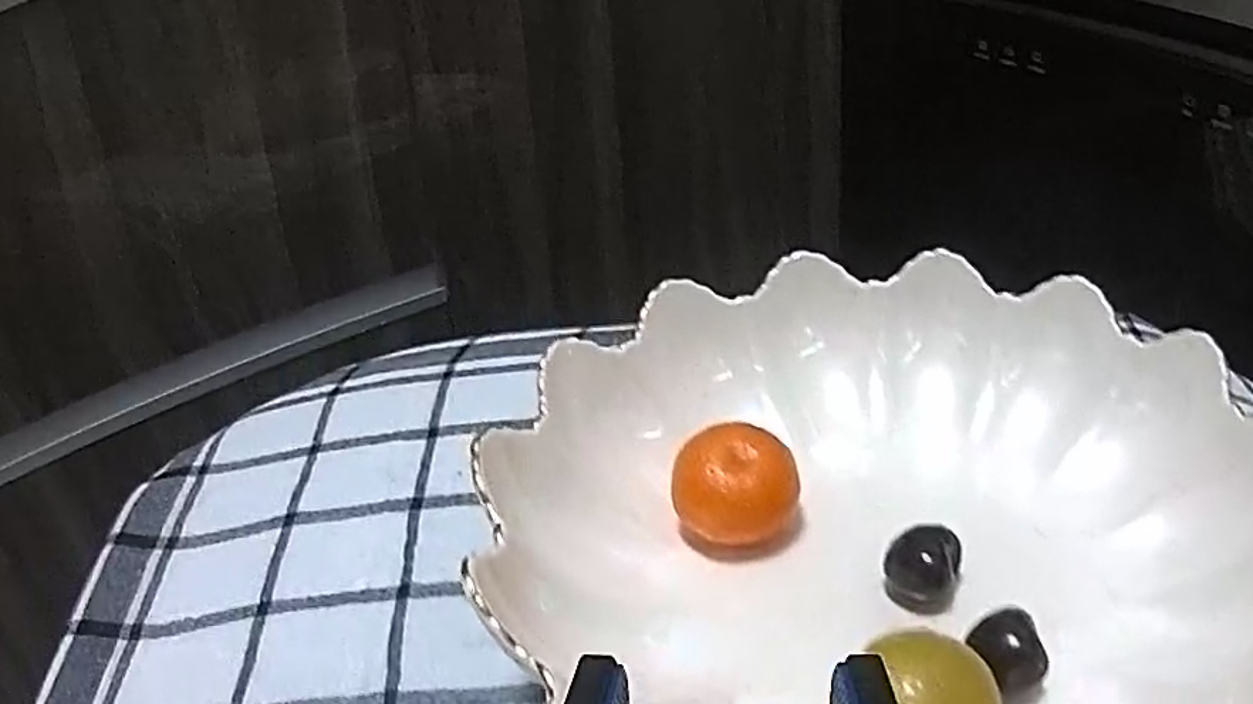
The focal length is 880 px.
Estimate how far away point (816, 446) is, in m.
0.367
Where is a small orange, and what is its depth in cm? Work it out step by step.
Location: (733, 488)
Edges: (671, 485), (799, 485)
Size in the image = 799 − 671 = 128 px
True size ≈ 4.6 cm
Depth = focal length × true size ÷ size in the image = 880 × 4.6 ÷ 128 = 31.6 cm
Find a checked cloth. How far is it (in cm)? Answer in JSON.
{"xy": [276, 687], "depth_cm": 27.6}
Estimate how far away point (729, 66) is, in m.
0.753
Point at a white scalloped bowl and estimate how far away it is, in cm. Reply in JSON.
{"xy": [1096, 470], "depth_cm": 33.5}
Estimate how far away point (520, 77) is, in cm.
65.0
